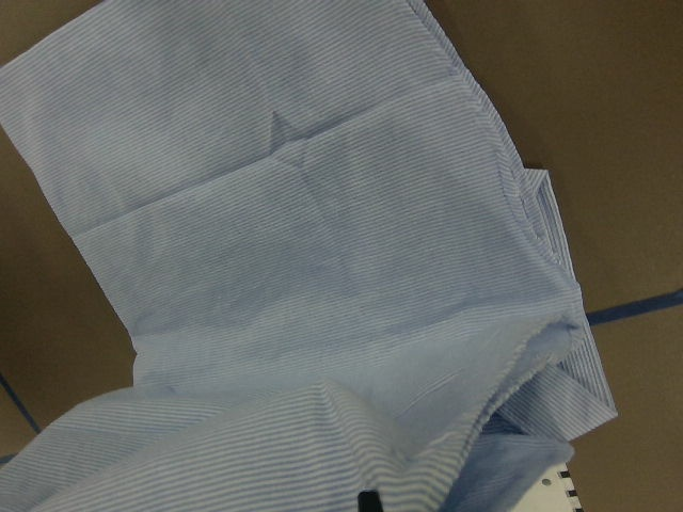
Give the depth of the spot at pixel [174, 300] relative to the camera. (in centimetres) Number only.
41
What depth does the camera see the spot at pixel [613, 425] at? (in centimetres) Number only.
35
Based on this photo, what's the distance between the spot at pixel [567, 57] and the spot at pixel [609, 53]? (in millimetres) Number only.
22
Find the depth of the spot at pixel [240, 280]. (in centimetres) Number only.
38
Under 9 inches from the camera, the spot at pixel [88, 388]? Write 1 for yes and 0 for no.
0
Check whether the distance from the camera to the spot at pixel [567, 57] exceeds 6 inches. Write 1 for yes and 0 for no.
1
